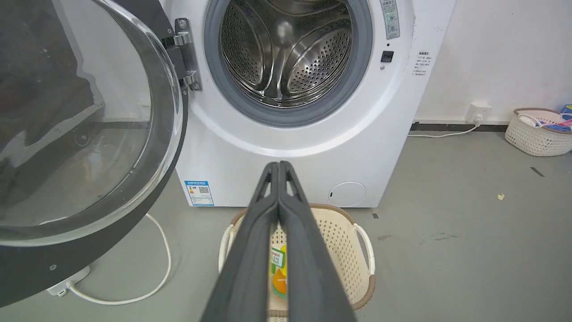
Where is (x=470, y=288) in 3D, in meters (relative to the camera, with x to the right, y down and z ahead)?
(0.476, 0.336, 0.526)

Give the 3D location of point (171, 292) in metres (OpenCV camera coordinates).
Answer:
(-0.272, 0.333, 0.521)

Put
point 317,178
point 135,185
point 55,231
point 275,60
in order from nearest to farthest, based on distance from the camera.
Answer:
point 55,231 → point 135,185 → point 317,178 → point 275,60

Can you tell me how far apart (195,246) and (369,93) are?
0.611 metres

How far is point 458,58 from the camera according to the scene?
36.69 inches

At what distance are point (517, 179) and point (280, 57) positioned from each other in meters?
1.070

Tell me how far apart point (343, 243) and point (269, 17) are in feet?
2.382

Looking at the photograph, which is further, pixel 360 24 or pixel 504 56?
pixel 504 56

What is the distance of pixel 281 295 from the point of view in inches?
18.23

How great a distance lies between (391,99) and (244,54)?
0.543m

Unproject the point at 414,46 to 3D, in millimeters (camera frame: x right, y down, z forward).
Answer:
(253, -212, 414)

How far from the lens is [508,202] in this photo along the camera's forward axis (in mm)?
747

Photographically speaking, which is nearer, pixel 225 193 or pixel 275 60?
pixel 225 193

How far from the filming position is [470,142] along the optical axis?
3.481ft

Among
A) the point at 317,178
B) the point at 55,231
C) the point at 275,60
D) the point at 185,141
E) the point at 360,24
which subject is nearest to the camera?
the point at 55,231

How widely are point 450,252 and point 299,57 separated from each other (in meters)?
0.784

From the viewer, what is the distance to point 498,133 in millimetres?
1135

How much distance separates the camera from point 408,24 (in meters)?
0.400

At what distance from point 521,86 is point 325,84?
1184 mm

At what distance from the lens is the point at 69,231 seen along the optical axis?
228 millimetres

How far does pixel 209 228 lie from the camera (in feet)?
2.186

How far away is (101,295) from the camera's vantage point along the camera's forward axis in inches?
20.19

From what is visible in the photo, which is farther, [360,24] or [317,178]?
[317,178]
